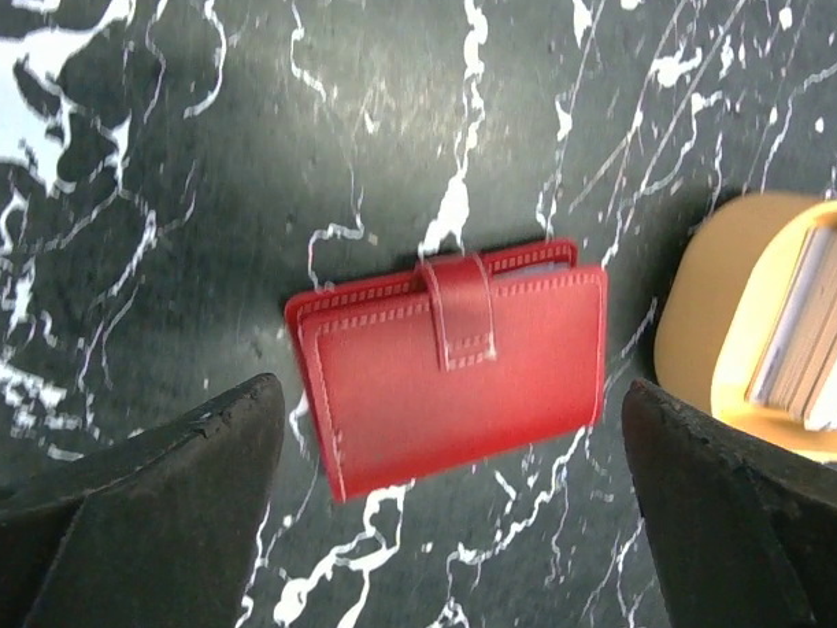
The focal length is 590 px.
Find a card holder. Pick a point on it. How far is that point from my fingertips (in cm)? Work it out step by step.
Where the fingertips would meet: pixel (451, 387), depth ≈ 14.9 cm
Card holder: pixel (448, 348), depth ≈ 19.4 cm
Forward = object depth - fingertip depth = 19.4 - 14.9 = 4.5 cm
Right of the fingertips ≈ -0.2 cm
Down from the fingertips ≈ -0.7 cm
Total distance = √(forward² + right² + down²) = √(4.5² + (-0.2)² + (-0.7)²) = 4.6 cm
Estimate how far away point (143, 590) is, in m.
0.083
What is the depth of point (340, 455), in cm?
19.5
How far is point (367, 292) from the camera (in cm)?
19.5
